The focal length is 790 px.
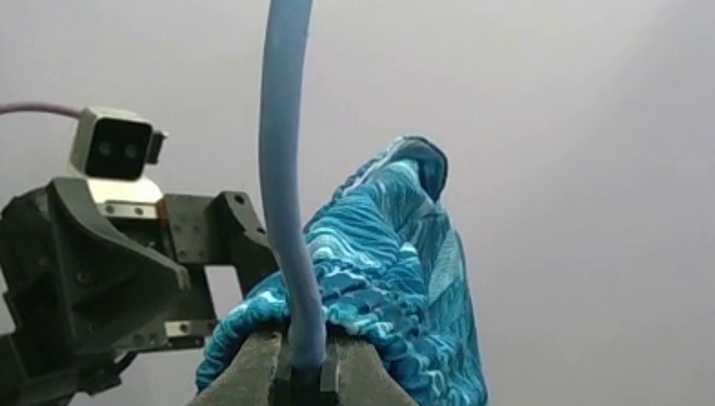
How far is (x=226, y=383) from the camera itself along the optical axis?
4.00 inches

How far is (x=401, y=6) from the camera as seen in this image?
32.65 inches

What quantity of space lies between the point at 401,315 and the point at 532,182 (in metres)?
0.744

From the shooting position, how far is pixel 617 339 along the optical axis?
886 millimetres

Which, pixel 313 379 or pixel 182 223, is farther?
pixel 182 223

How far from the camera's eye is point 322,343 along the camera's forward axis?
11.8cm

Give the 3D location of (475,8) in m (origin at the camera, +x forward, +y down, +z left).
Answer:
(0.843, -0.206, -0.125)

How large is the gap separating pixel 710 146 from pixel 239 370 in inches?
35.21

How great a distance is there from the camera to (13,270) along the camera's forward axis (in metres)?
0.539

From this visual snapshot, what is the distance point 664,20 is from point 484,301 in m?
0.370

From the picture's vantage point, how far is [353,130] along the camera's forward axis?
82.6 centimetres

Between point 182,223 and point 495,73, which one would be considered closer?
point 182,223

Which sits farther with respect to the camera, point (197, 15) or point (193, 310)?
point (197, 15)

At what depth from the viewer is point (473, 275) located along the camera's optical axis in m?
0.854

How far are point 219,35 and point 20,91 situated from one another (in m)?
0.200

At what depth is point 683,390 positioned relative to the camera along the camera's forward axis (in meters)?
0.903

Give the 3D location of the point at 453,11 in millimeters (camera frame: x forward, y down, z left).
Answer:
(839, -201, -102)

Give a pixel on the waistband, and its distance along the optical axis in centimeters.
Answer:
(359, 304), 13.5 centimeters

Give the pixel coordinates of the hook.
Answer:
(301, 51)
